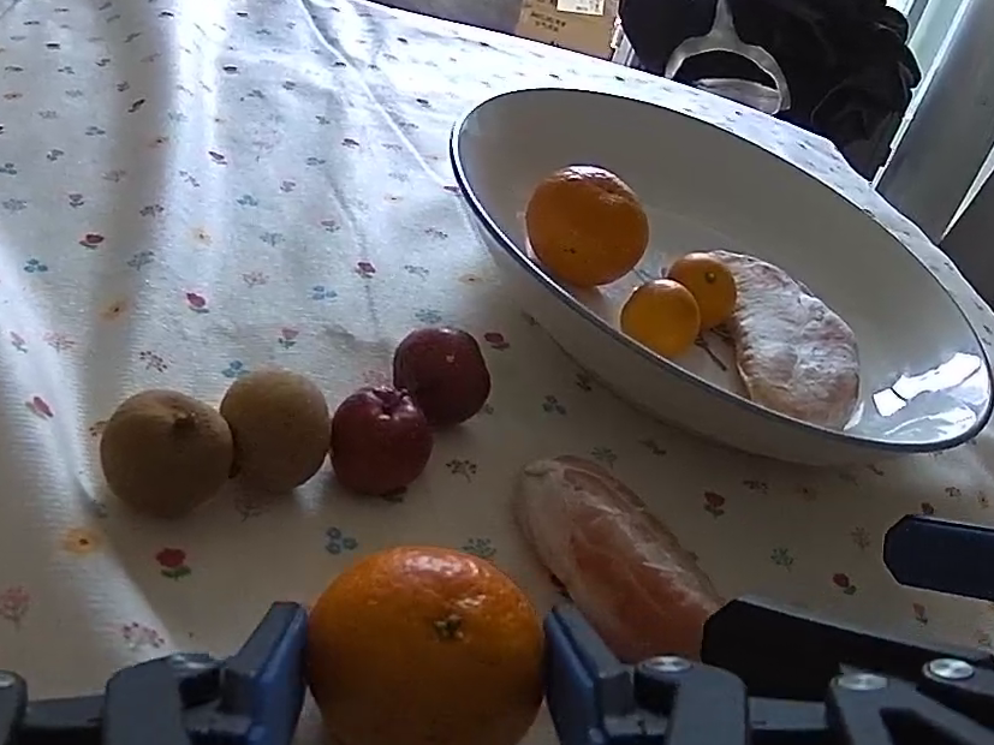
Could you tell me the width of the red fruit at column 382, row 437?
2.3 cm
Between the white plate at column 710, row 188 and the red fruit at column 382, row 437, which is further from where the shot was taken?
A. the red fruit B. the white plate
B
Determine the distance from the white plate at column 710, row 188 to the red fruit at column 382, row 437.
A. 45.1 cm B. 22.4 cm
B
